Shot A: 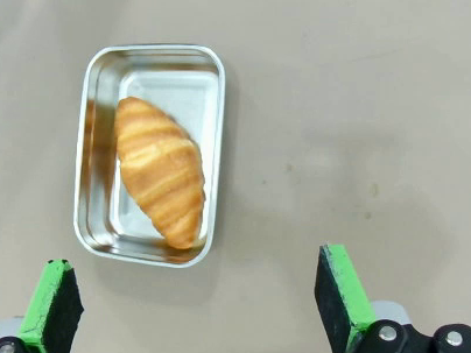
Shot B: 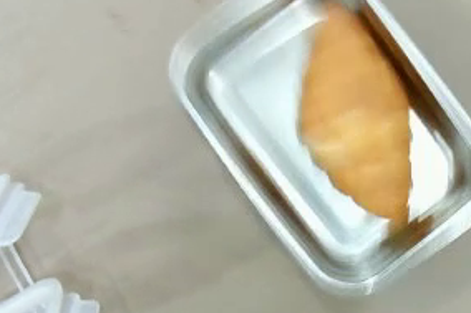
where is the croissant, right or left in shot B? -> Right.
